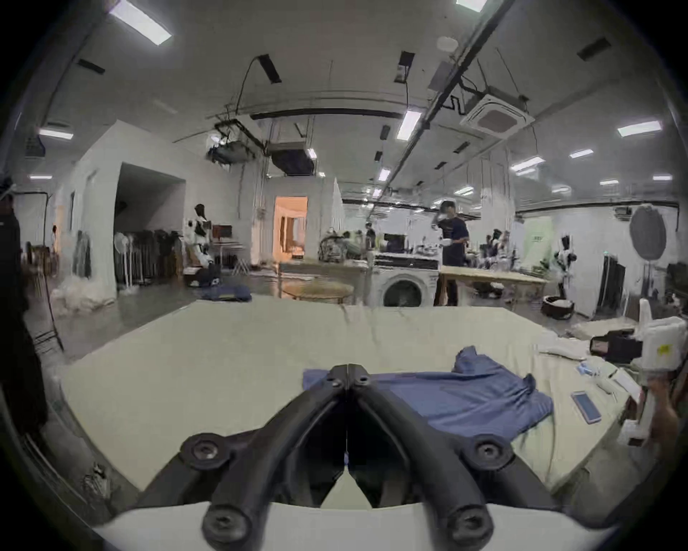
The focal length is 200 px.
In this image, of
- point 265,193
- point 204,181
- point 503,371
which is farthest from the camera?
point 265,193

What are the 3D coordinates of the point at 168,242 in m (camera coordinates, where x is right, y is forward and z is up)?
(-3.775, 3.285, 0.727)

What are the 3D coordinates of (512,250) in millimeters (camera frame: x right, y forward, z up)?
(5735, 5385, 871)

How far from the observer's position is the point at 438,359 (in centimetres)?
61.8

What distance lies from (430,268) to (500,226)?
6.054 m

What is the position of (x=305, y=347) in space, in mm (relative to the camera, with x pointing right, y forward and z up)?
(-132, 659, -242)

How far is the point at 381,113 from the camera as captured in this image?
3.375 metres

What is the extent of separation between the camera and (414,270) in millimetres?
1677

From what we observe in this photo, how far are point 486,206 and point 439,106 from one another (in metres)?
4.440

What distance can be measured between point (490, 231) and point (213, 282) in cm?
788.8

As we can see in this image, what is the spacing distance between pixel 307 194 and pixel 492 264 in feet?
18.919

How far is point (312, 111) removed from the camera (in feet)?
11.080

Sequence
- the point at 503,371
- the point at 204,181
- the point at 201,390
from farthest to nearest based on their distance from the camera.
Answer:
the point at 204,181
the point at 503,371
the point at 201,390

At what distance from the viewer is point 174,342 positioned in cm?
52.2

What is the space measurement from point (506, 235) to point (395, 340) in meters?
7.160

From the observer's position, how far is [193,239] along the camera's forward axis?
9.962 feet

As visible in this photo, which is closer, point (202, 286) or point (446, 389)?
point (446, 389)

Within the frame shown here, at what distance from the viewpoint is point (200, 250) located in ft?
10.377

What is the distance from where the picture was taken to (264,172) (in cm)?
594.0

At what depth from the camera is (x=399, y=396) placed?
443mm

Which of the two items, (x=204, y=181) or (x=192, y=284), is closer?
(x=192, y=284)

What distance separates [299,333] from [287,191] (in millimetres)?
6648

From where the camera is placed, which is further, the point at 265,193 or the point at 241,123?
the point at 265,193
